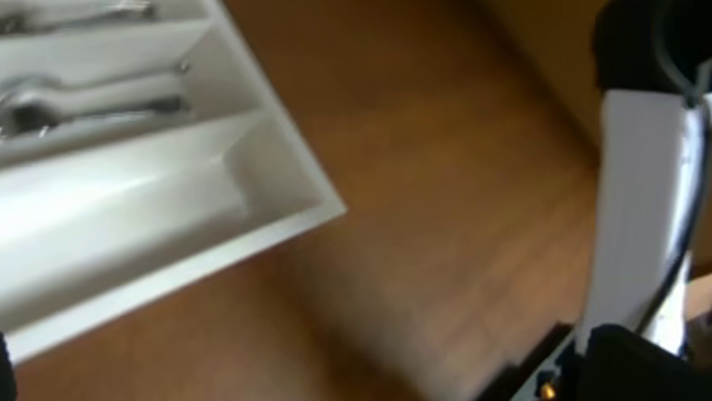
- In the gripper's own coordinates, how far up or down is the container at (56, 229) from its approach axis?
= 16.6 cm down
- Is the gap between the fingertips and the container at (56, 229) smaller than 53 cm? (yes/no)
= Yes
